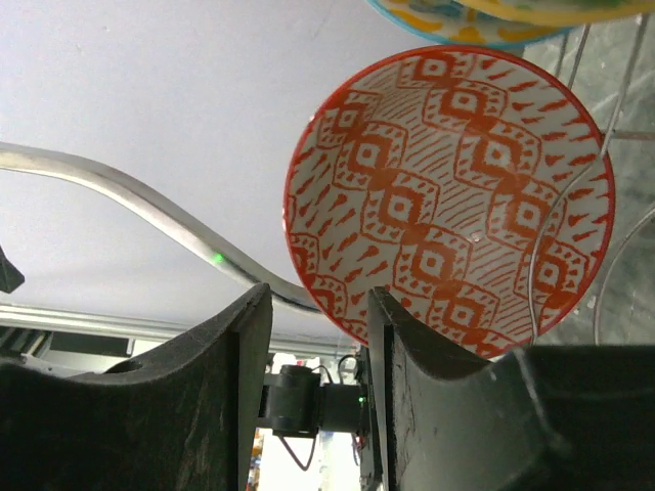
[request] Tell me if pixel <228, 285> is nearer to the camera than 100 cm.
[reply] yes
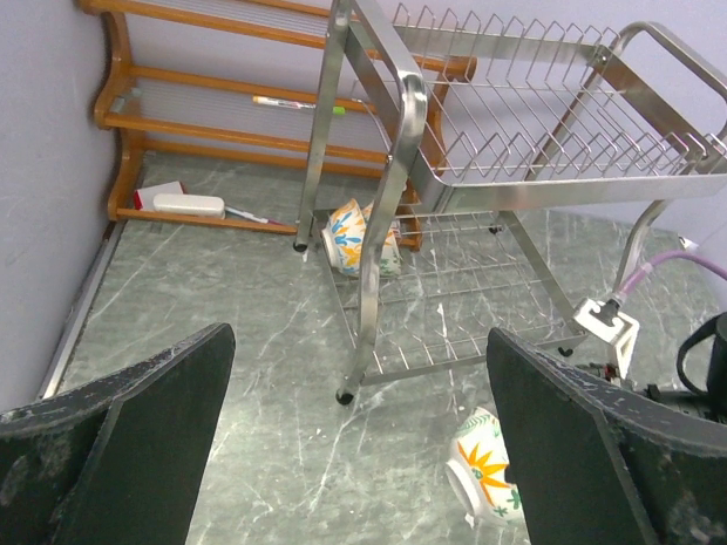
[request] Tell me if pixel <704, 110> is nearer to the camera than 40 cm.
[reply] no
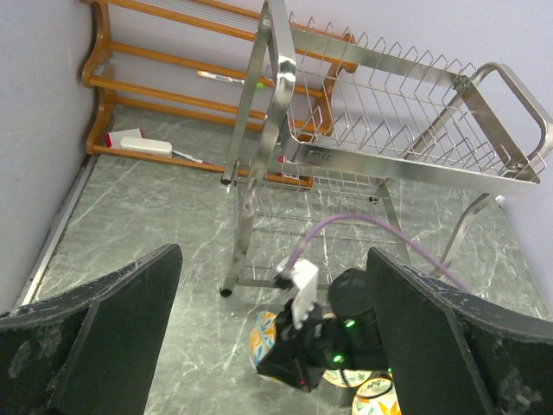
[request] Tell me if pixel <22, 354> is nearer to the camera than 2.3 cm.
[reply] no
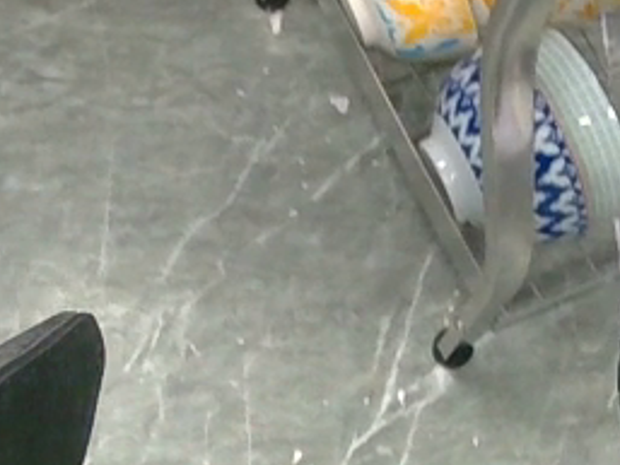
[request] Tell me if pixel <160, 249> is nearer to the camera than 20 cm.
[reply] no
